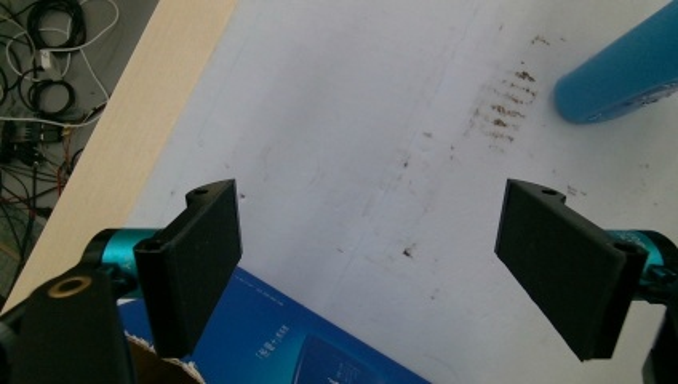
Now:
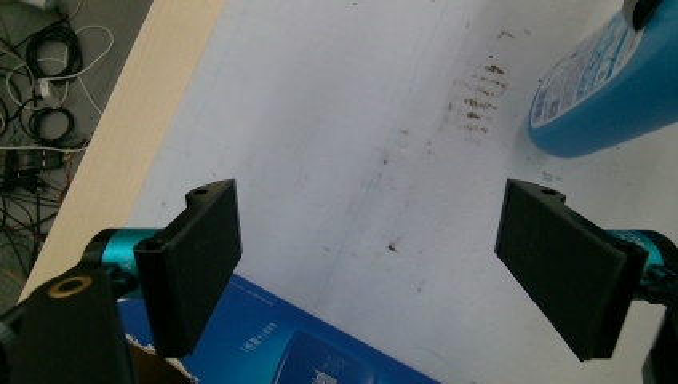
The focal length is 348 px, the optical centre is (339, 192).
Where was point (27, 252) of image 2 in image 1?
[22, 225]
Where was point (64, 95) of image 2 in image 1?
[66, 67]
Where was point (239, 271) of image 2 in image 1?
[251, 269]
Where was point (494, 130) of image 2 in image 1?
[521, 139]
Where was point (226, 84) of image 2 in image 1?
[244, 72]
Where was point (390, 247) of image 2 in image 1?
[406, 252]
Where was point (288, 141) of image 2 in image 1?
[306, 136]
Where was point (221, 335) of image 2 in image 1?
[235, 339]
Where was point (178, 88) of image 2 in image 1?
[192, 73]
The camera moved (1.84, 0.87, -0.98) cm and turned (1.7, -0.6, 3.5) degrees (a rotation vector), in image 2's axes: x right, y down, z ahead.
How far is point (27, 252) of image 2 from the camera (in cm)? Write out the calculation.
Match in image 1: (22, 225)
Lens distortion: small
Corrected for the turn = (22, 225) rotated by (-1.7, 0.6, -3.5) degrees = (30, 254)
Shift in x = 30 - 27 = 3 px, too small to triangulate
Estimated depth: about 111.3 cm
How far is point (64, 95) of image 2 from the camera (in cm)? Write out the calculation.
Match in image 1: (66, 67)
Lens distortion: small
Corrected for the turn = (66, 67) rotated by (-1.7, 0.6, -3.5) degrees = (68, 96)
Shift in x = 68 - 64 = 4 px, too small to triangulate
Estimated depth: about 114.4 cm
